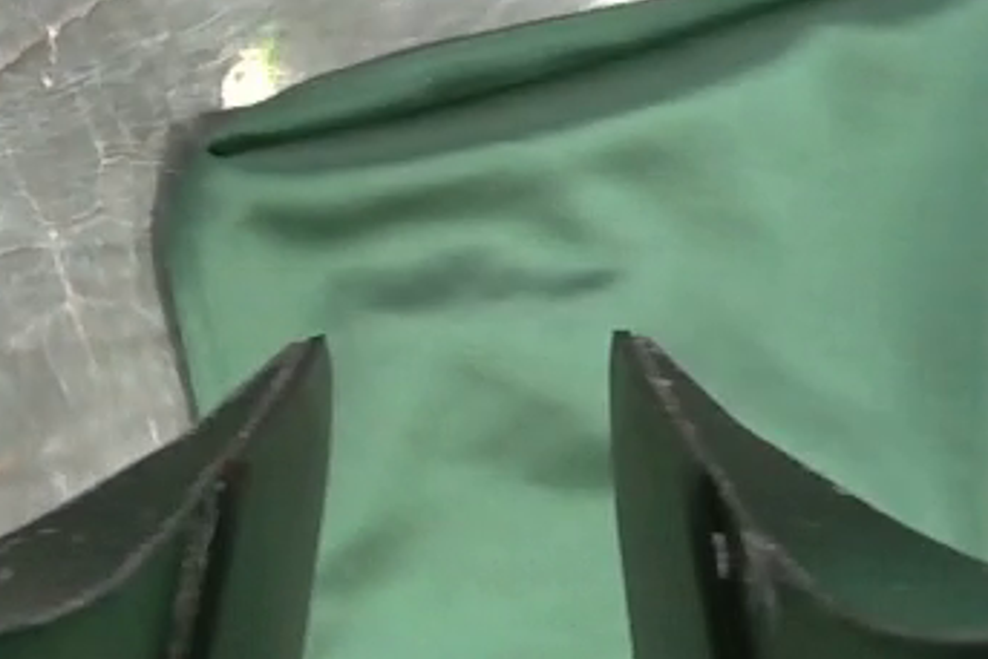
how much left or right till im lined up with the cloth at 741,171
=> 2.9 inches right
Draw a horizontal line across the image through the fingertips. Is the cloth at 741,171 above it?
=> Yes
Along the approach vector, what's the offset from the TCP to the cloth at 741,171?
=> Roughly 5.0 inches
